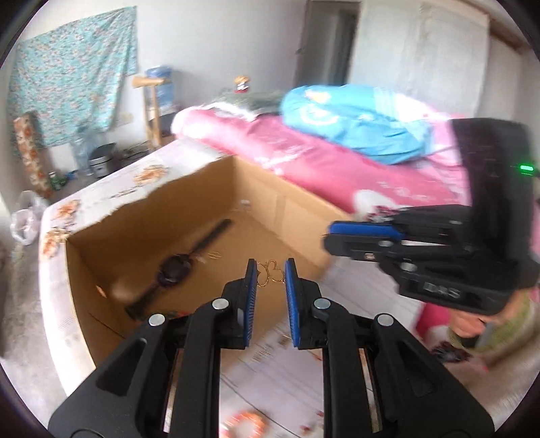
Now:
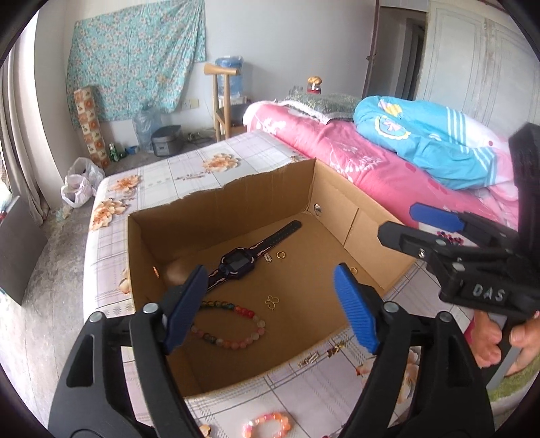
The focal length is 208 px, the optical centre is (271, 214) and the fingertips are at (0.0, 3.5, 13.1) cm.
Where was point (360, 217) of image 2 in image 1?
[289, 206]
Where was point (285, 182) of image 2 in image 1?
[208, 183]
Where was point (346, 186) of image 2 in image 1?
[270, 178]
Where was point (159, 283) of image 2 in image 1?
[105, 303]
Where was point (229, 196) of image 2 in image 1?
[155, 205]
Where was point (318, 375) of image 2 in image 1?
[276, 367]
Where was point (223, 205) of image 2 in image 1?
[152, 214]
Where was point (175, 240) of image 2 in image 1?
[112, 257]
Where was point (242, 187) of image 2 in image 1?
[166, 194]
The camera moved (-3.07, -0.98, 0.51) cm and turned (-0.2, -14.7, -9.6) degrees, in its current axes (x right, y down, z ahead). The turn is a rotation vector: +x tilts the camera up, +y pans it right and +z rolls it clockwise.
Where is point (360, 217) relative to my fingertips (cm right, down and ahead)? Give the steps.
Match in image 1: (289, 206)
Lens distortion: too large to triangulate
Estimated depth ≈ 28.3 cm
Right of the camera ≈ 12.9 cm
Down from the camera ≈ 0.5 cm
From the fingertips = (right, down, depth) - fingertips = (12.9, 0.5, 28.3) - (0.0, 3.5, 13.1) = (12.9, -3.0, 15.2) cm
Between the fingers? no
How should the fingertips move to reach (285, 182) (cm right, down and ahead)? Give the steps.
Match in image 1: (208, 183)
Lens distortion: too large to triangulate
Estimated depth ≈ 33.0 cm
Right of the camera = (x - centre x) * depth / focal length = (285 - 271) * 33.0 / 208 = 2.2 cm
Down from the camera = (y - centre y) * depth / focal length = (182 - 214) * 33.0 / 208 = -5.1 cm
From the fingertips = (right, down, depth) - fingertips = (2.2, -5.1, 33.0) - (0.0, 3.5, 13.1) = (2.2, -8.6, 19.9) cm
Between the fingers? no
